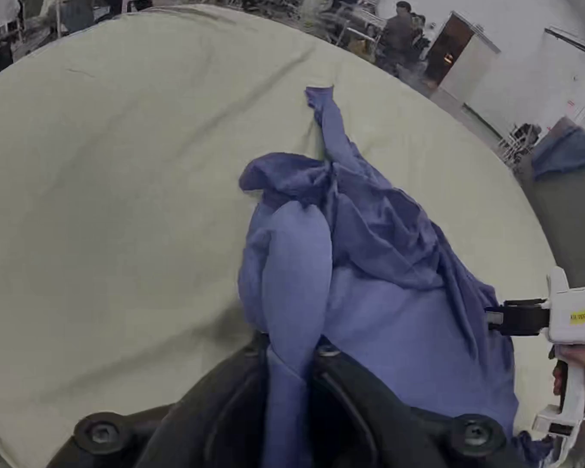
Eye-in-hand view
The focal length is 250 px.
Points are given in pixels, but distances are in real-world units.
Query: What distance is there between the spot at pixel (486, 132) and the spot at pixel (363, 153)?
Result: 708.0 cm
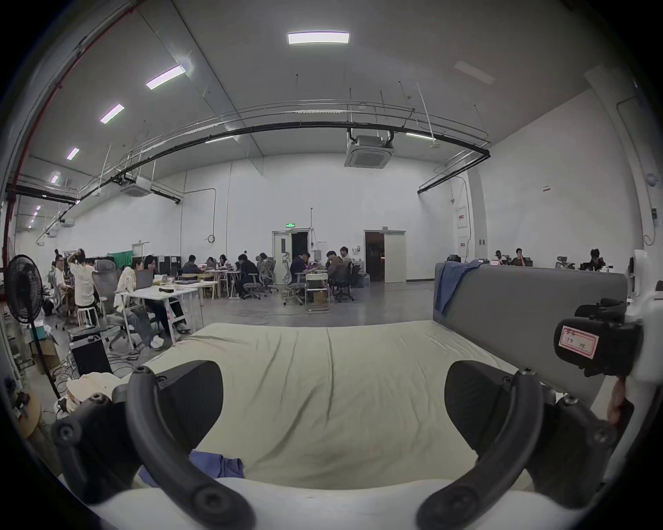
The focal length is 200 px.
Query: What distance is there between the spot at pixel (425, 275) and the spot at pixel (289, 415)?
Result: 817.8 cm
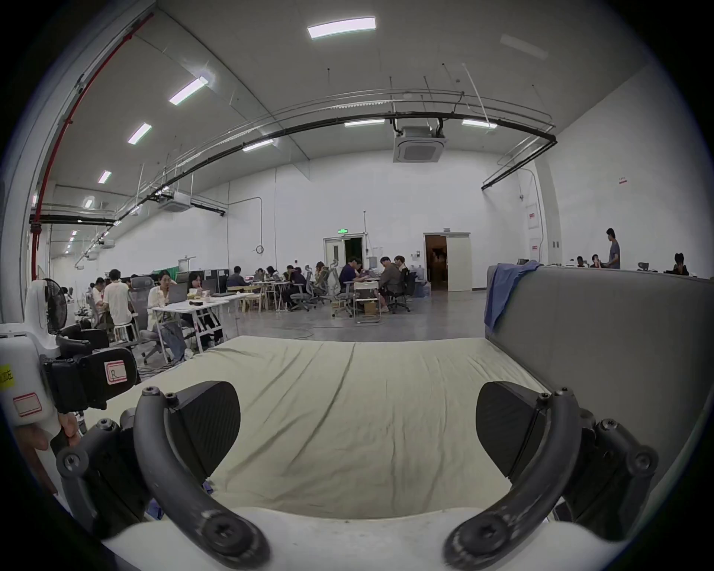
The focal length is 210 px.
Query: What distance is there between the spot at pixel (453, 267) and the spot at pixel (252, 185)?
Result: 872.8 cm
